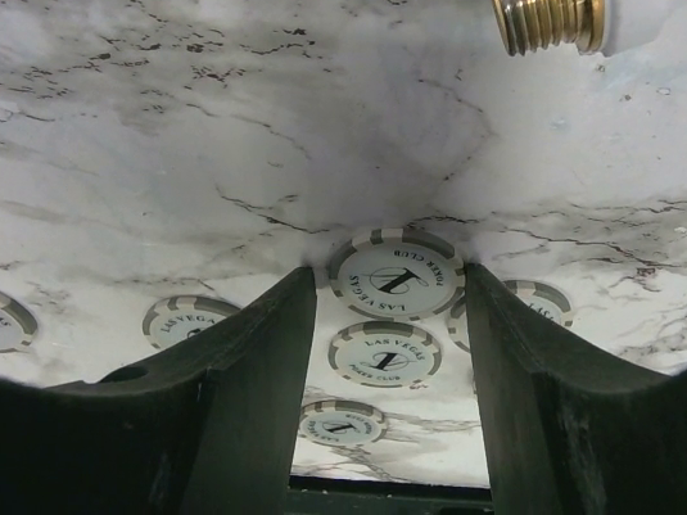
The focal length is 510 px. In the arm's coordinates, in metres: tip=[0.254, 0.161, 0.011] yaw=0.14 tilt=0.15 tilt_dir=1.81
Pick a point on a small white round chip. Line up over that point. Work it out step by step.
Small white round chip: pixel (394, 274)
Spot straight below the gripper: (389, 276)
Error right in the image: about 0.002 m
Error up in the image: about 0.002 m
Image right, in the arm's axes = (cos(yaw), sin(yaw)) = (cos(0.14), sin(0.14)) = (0.990, 0.140)
Image up, in the arm's axes = (-sin(yaw), cos(yaw)) = (-0.140, 0.990)
Move = error right * image right + error up * image up = 0.002 * (0.990, 0.140) + 0.002 * (-0.140, 0.990) = (0.002, 0.002) m
Goal = tip + move = (0.254, 0.161) + (0.002, 0.002) = (0.256, 0.163) m
Distance to move = sqrt(0.002^2 + 0.002^2) = 0.003 m
Lined up to begin with (within 0.02 m)? 0.003 < 0.02, so yes
